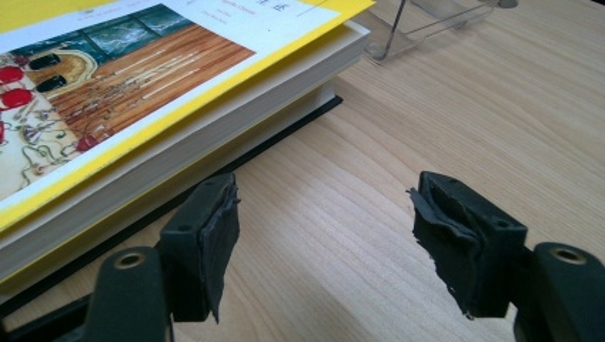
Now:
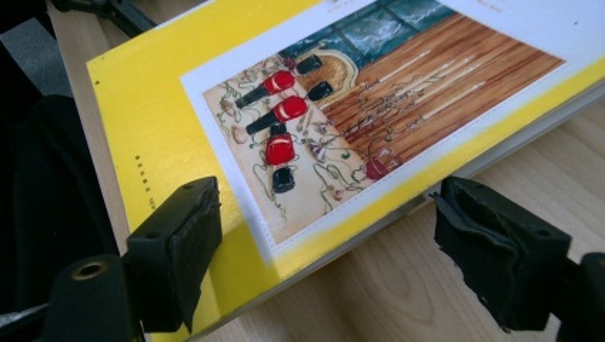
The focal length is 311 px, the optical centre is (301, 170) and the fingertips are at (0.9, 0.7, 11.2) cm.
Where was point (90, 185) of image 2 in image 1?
out of view
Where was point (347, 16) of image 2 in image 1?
[97, 24]
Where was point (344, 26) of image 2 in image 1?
[92, 31]
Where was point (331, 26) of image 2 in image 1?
[78, 31]
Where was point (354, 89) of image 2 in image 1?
[89, 80]
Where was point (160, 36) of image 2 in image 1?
out of view
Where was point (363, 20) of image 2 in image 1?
[112, 28]
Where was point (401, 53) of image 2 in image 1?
[141, 52]
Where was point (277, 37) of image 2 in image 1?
[14, 39]
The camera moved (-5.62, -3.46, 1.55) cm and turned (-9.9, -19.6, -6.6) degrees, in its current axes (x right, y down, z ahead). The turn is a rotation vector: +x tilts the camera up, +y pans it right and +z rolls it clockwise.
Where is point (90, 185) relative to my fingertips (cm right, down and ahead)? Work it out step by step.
Match in image 1: out of view, so can't triangulate
Estimated depth ≈ 23.8 cm
Right of the camera ≈ -16.3 cm
Down from the camera ≈ 1.2 cm
Offset = (right, down, depth) − fingertips = (-16.3, 1.2, 23.8) − (0.9, 0.7, 11.2) = (-17.2, 0.5, 12.6) cm
Between the fingers? no
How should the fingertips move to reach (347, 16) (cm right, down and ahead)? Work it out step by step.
Match in image 1: (97, 24)
Lens distortion: small
Without the rotation = (97, 24) rotated by (9.9, 19.6, 6.6) degrees = (232, -37)
Parallax in x = 232 − 347 = -115 px
Pixels from centre = 232 − 301 = -69 px
Depth = (focal length × move right − pixels from centre × move ahead) ÷ parallax = (311 × (-5.62) − (-69) × 1.55) ÷ (-115) = (-1747.82 − (-106.95)) ÷ (-115) = -1640.87 ÷ (-115) = 14.3 cm
Right of the camera = (x − centre x) × depth ÷ focal length = (347 − 301) × 14.3 ÷ 311 = 2.1 cm
Down from the camera = (y − centre y) × depth ÷ focal length = (16 − 170) × 14.3 ÷ 311 = -7.1 cm
Offset = (right, down, depth) − fingertips = (2.1, -7.1, 14.3) − (0.9, 0.7, 11.2) = (1.2, -7.8, 3.1) cm
Between the fingers? no
